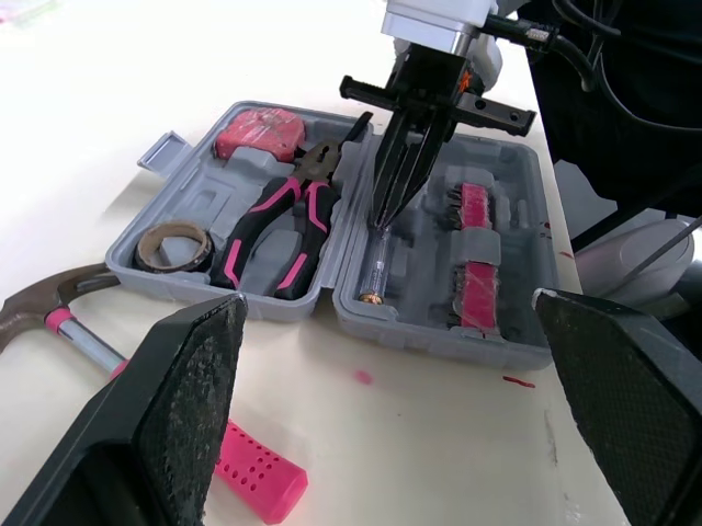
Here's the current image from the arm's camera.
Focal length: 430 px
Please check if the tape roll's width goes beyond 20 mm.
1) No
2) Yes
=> 2)
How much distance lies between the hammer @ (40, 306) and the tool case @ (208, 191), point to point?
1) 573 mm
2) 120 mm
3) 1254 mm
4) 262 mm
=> 2)
